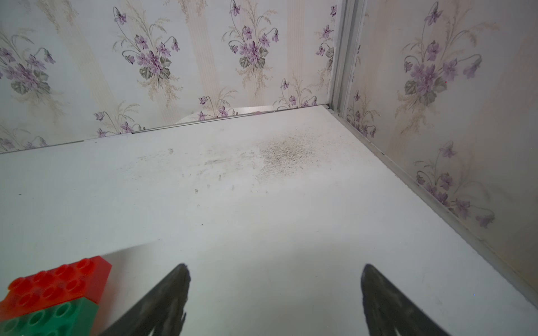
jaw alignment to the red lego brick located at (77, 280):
left: 15.8 cm, down: 5.8 cm
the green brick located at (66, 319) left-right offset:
left: 14.9 cm
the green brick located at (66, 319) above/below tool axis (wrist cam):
down: 6.5 cm
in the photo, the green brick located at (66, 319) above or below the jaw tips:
below
